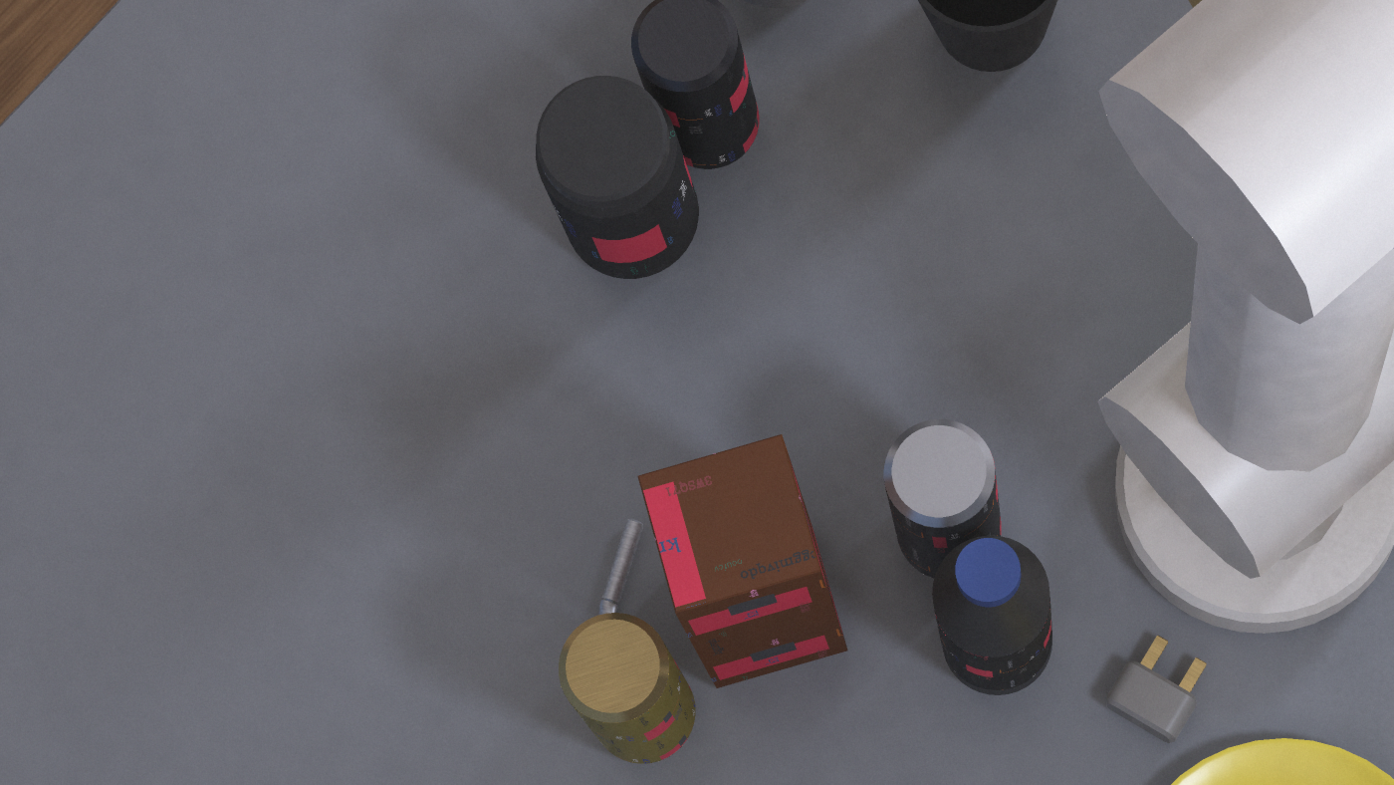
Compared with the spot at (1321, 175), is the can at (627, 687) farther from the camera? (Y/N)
Y
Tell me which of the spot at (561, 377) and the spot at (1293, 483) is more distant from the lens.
spot at (561, 377)
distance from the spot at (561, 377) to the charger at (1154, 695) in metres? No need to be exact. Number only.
0.3
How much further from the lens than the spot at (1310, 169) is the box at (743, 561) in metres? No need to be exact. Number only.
0.5
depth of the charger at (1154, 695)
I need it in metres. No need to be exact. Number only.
1.9
